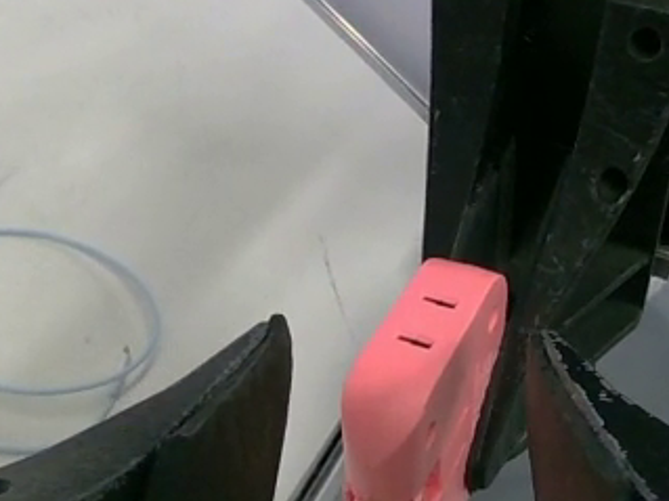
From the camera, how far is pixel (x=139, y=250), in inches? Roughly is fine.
19 inches

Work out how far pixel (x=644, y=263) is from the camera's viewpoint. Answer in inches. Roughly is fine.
9 inches

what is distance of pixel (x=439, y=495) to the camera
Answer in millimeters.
171 millimeters

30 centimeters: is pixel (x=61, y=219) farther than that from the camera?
yes

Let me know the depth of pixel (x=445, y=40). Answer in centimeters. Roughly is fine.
20 centimeters

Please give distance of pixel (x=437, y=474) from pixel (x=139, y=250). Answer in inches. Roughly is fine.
14 inches

